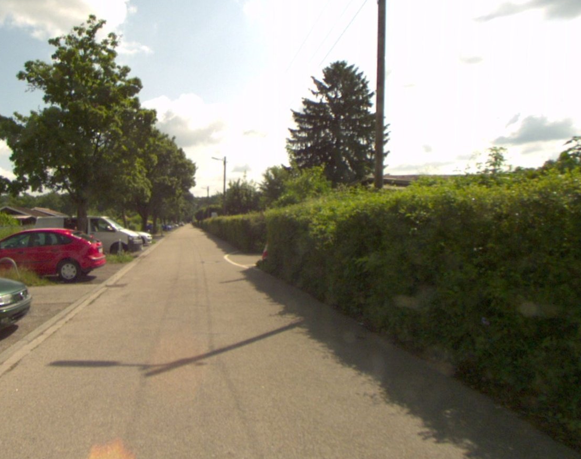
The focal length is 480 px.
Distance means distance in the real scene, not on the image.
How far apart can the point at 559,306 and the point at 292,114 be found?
150ft

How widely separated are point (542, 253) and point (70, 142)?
15232mm

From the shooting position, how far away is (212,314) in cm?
863

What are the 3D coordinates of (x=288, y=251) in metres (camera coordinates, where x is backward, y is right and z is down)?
(-12.11, -0.21, 0.55)

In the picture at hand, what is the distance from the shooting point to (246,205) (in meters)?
51.2

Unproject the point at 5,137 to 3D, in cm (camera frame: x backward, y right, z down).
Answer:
(-1734, -1157, -372)

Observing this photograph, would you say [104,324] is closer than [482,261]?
No

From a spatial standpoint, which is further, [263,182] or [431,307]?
[263,182]

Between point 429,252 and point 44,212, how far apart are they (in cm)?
4115

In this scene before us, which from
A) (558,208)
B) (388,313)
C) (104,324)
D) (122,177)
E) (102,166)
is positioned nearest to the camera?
(558,208)

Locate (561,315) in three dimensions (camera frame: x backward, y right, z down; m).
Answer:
(-3.96, 1.85, 0.61)

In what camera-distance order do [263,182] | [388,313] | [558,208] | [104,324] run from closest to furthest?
1. [558,208]
2. [388,313]
3. [104,324]
4. [263,182]

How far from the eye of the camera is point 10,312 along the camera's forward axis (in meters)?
6.00

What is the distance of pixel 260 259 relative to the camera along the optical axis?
19.3 meters

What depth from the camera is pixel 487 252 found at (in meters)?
4.84

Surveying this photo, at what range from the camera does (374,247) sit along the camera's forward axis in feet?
23.3

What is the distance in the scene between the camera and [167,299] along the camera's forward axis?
398 inches

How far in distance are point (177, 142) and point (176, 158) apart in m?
6.09

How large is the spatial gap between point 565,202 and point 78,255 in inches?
451

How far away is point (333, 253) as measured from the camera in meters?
8.60

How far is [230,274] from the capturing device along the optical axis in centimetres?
1463

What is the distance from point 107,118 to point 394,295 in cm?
1324

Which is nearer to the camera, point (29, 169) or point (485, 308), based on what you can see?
point (485, 308)
